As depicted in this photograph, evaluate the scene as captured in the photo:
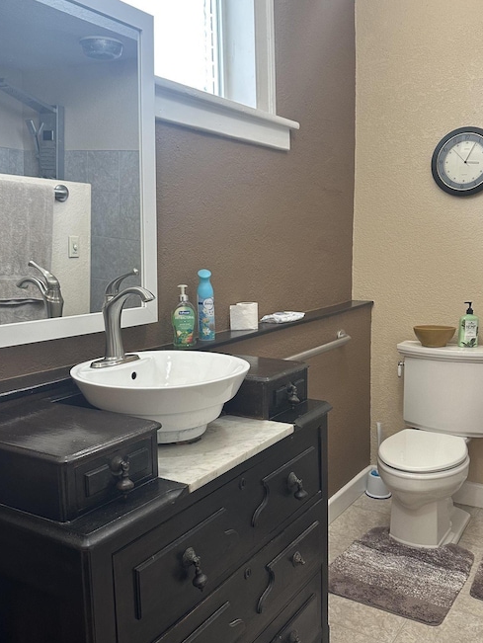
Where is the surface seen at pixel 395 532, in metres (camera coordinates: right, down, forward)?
(0.66, 0.90, 2.65)

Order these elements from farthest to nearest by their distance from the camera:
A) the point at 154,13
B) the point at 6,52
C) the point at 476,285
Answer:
the point at 476,285 > the point at 154,13 > the point at 6,52

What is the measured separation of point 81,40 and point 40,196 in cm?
42

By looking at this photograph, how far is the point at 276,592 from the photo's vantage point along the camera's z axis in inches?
61.9

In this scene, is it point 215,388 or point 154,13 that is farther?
point 154,13

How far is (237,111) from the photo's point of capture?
2.20 m

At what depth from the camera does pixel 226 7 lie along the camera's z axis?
7.84 ft

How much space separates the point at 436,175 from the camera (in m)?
2.91

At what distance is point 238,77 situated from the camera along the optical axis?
94.8 inches

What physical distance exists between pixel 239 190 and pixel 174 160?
38 cm

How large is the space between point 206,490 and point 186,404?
183mm

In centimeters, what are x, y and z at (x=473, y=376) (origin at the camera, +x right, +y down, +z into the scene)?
(101, 24, 273)

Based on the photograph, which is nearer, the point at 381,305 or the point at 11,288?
the point at 11,288

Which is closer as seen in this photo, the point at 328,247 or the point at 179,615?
the point at 179,615

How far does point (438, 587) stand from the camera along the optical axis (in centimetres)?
230

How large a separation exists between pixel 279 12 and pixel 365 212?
1045 mm

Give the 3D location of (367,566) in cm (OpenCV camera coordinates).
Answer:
(50, 97, 246)

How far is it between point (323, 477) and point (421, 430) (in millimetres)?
1162

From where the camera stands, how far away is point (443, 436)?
2691 mm

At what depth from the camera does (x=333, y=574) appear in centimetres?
241

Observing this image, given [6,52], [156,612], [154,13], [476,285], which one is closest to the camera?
[156,612]

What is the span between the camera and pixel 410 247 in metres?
3.03

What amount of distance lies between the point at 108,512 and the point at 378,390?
2.32 m
